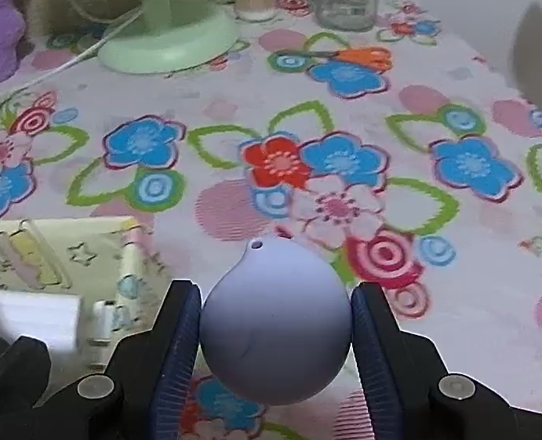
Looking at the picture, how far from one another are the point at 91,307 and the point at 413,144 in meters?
0.291

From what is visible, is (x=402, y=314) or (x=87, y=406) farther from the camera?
(x=402, y=314)

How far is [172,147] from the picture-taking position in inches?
16.10

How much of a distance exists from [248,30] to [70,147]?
0.883 feet

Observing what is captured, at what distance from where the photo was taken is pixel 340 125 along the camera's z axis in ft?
1.384

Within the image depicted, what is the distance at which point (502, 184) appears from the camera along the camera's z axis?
0.366m

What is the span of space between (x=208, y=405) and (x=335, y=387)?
2.81 inches

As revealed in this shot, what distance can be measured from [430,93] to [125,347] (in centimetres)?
43.6

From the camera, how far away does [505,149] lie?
1.302ft

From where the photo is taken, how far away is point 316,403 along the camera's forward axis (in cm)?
25.5

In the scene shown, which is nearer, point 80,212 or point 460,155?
point 80,212

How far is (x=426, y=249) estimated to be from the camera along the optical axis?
324mm

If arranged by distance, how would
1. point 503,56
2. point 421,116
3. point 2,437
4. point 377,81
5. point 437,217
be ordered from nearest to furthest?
point 2,437
point 437,217
point 421,116
point 377,81
point 503,56

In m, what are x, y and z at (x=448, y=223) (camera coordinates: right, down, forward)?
(0.130, 0.005, 0.339)

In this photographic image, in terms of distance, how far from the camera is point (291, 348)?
0.113m

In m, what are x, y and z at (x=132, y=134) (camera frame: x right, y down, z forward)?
(-0.126, -0.076, 0.422)

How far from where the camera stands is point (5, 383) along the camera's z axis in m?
0.108

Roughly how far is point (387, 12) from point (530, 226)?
0.389 m

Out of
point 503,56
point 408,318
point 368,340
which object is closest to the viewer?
point 368,340

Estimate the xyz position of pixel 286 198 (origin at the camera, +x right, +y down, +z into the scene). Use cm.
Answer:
(1.2, -1.6, 36.3)

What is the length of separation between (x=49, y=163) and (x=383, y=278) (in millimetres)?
298

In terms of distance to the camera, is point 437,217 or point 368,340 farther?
point 437,217

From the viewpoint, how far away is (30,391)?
0.119 m
